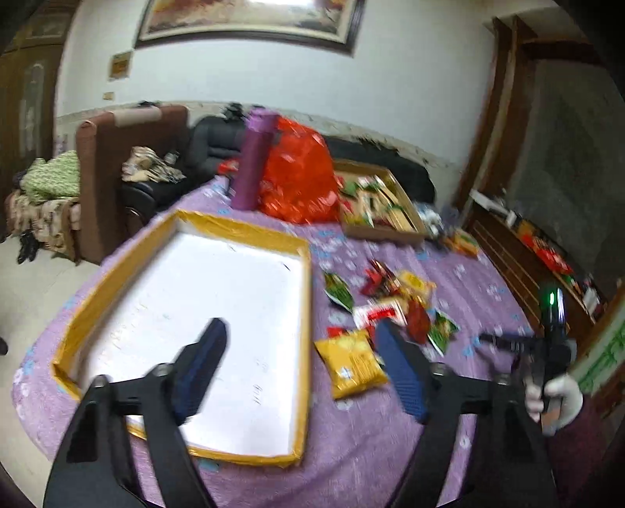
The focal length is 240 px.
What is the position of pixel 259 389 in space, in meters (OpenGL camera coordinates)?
(-0.040, -0.127, -0.204)

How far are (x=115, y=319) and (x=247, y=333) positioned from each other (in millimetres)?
160

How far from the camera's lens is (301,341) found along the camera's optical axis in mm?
253

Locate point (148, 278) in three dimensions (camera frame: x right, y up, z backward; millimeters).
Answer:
(-205, -28, -277)

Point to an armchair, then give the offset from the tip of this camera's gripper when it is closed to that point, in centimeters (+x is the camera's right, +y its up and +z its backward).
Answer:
[117, 164], offset (-101.3, 54.4, -84.7)

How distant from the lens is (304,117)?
5.193ft

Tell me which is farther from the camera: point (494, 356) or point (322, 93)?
point (322, 93)

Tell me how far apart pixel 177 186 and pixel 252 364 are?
4.325ft

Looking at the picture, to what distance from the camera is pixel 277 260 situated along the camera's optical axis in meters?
0.38

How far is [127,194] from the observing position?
1060 millimetres

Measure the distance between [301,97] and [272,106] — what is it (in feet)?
0.75

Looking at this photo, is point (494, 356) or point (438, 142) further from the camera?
point (438, 142)

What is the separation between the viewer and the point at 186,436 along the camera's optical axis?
0.14 meters

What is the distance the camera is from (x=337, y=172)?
0.69 m

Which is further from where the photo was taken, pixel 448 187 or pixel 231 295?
pixel 448 187

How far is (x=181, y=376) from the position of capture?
0.227ft

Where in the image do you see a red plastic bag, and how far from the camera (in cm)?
(301, 176), 48.6 cm

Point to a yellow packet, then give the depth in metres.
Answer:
[349,362], 0.226 metres

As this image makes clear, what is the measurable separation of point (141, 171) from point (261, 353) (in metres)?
1.31

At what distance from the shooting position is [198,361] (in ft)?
0.26

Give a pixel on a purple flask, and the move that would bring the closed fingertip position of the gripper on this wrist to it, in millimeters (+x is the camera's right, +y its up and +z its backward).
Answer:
[254,160], offset (-94, 229, -325)

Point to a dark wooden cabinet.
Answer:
[538, 266]
